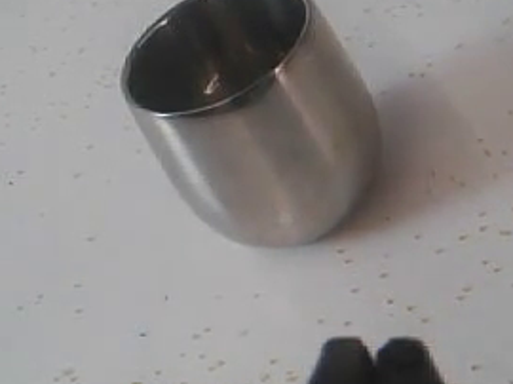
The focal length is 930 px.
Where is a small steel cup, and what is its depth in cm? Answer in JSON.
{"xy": [289, 162], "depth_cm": 29.3}
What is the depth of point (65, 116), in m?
0.446
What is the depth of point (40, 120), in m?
0.452
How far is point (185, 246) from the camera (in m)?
0.351
